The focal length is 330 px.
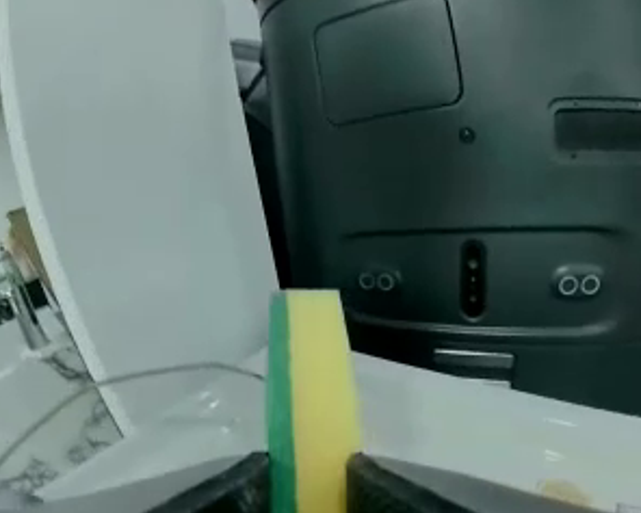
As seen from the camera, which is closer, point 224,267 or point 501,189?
point 501,189

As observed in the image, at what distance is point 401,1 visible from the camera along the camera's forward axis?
30.3 centimetres

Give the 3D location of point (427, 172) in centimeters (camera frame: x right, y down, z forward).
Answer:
(11.5, -9.2, 34.5)

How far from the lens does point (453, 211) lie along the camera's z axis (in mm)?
342

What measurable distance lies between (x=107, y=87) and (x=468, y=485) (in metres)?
0.374

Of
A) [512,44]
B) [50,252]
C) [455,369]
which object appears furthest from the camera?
[455,369]

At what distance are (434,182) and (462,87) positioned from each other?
10.2 cm

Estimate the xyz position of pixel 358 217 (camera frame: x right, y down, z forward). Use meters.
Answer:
(0.046, -0.048, 0.401)

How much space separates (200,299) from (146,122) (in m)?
0.193

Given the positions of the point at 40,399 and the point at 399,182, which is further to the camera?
the point at 40,399

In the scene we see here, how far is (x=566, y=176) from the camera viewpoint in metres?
0.282

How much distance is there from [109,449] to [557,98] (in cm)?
53.2

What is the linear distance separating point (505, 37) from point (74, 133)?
40.7 centimetres

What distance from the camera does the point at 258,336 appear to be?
1.335ft

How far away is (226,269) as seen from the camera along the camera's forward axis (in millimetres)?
369

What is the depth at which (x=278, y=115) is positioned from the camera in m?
0.436

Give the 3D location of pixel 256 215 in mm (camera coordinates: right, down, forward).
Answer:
(-79, -52, 404)

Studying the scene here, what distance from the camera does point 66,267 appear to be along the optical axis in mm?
239

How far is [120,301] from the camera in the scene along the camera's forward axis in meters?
0.276

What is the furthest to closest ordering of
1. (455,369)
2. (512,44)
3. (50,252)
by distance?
(455,369)
(512,44)
(50,252)

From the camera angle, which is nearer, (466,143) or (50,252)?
(50,252)

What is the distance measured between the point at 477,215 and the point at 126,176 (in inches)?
13.89

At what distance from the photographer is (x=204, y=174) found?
34.5 centimetres
